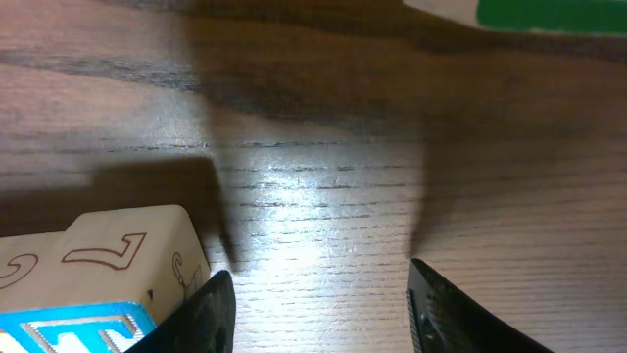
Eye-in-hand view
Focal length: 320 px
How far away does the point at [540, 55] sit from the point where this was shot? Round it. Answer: 0.07 m.
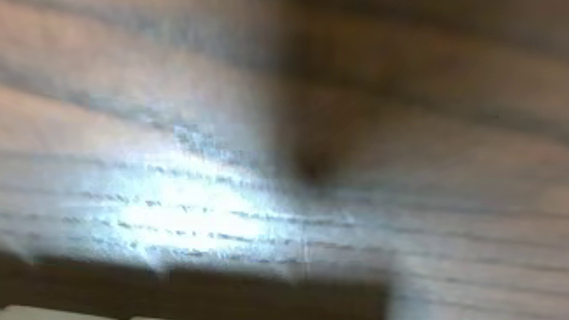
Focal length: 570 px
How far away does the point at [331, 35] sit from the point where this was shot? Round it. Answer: 0.11 m.
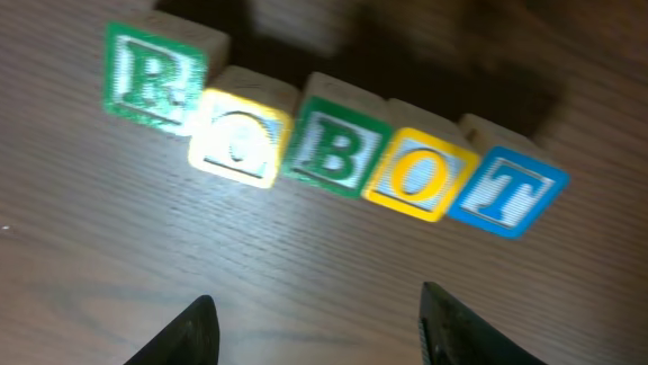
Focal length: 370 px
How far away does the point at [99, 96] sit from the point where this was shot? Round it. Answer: 0.14 m.
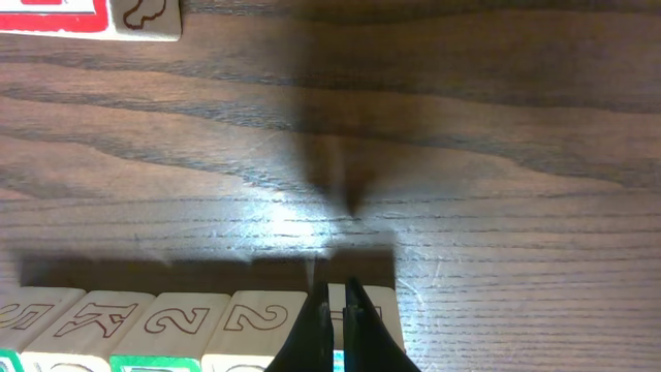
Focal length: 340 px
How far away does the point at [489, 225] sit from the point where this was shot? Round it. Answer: 0.11 m.
